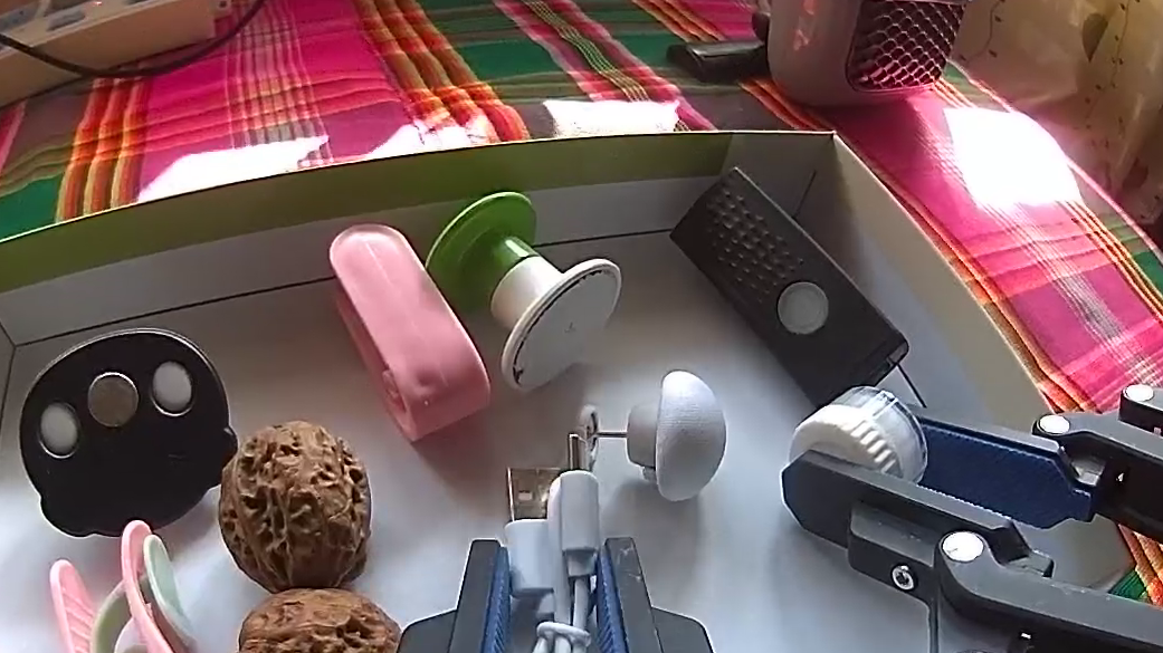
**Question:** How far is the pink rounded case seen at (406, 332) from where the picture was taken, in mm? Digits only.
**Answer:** 134

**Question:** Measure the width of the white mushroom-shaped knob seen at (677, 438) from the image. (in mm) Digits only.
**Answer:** 21

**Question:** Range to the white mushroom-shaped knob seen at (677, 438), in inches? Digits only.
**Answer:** 5.0

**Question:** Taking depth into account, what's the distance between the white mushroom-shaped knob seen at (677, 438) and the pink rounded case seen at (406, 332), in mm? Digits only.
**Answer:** 57

